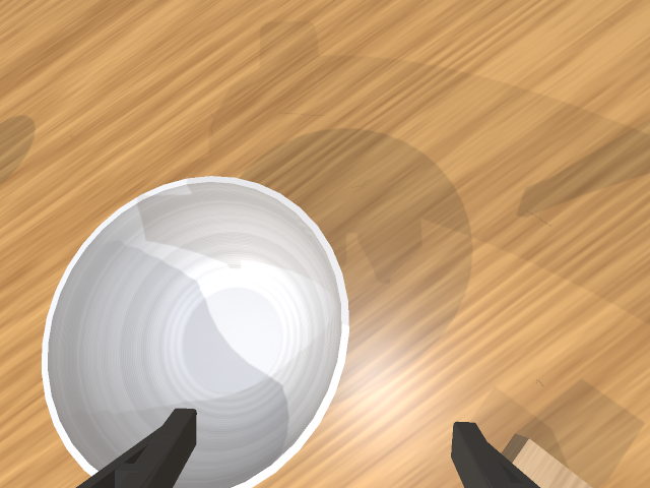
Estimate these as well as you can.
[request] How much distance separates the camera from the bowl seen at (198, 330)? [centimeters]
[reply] About 25.0 centimeters.
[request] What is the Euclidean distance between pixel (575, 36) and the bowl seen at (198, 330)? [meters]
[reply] About 0.268 meters.
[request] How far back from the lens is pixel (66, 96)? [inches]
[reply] About 12.8 inches.
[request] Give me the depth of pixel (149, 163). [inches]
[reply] About 11.6 inches.
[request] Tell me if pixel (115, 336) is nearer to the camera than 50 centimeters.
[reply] Yep.
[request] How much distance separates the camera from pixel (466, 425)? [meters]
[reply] About 0.122 meters.
